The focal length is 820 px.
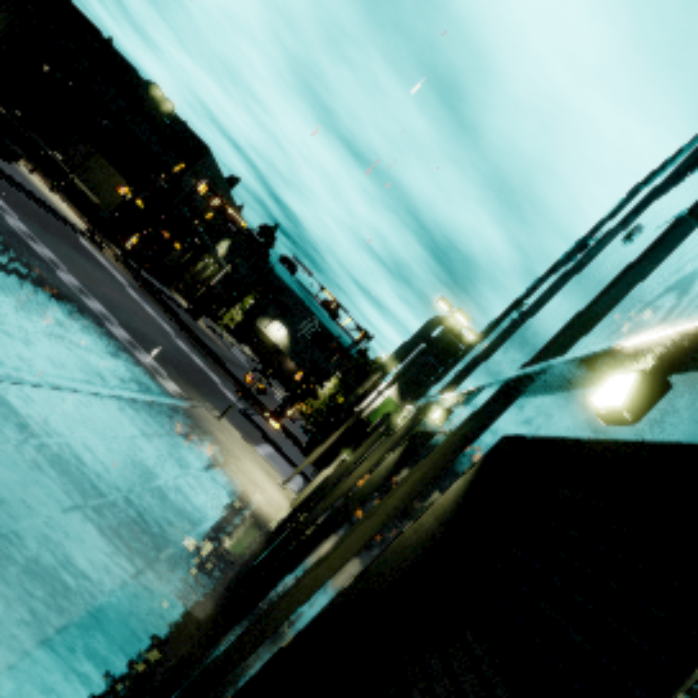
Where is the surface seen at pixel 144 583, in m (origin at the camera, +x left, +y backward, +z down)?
(2.75, -11.38, 3.28)

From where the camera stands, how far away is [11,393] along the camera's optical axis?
13.5 metres

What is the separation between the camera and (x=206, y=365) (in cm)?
5391

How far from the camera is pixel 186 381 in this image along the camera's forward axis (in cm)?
3750

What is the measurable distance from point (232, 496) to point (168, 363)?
52.9ft

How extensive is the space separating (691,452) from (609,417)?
3.41 ft

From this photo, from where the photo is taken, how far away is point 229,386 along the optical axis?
185 ft

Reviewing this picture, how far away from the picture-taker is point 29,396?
14197mm

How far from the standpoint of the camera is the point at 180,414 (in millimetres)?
26347

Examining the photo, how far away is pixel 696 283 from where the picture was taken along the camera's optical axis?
5653 mm

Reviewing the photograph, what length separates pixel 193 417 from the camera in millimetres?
28259

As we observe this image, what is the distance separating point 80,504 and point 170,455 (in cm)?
799

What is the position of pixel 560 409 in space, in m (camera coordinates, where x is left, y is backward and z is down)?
(-1.53, -5.72, 0.45)

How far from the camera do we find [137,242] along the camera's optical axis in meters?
66.8

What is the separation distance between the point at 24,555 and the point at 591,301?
6575mm

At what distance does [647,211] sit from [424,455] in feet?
31.3

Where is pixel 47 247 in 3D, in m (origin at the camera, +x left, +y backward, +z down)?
(11.92, -34.57, -3.89)
